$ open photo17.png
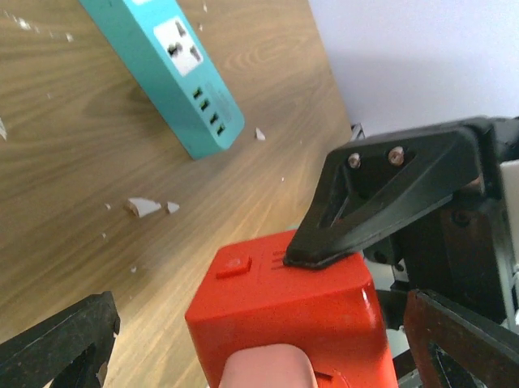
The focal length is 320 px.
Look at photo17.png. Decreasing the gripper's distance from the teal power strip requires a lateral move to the left.
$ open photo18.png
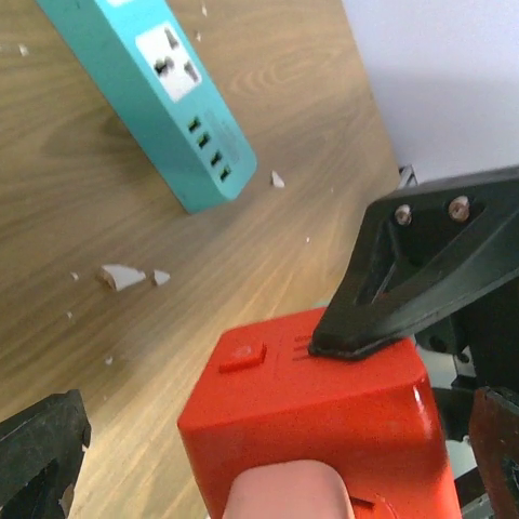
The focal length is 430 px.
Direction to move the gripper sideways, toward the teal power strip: left.
